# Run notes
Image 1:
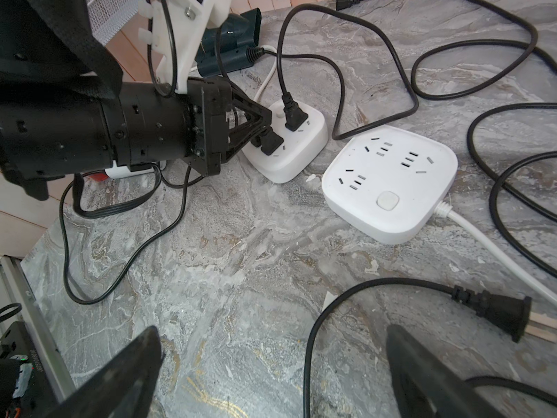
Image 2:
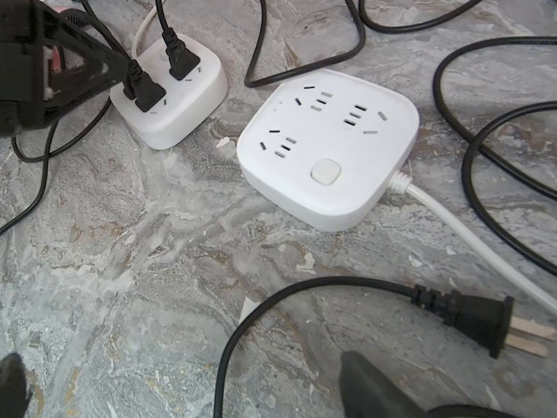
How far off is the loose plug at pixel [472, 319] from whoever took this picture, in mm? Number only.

201

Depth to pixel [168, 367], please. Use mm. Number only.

219

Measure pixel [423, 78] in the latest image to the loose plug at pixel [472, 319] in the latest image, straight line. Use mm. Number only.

166

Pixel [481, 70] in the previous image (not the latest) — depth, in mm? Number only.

266

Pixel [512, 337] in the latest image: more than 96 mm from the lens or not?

yes

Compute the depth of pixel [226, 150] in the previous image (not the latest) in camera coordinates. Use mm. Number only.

192

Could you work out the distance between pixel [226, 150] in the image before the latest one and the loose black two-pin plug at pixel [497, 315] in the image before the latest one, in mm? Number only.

222

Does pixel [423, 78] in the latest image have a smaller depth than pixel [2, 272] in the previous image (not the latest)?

yes

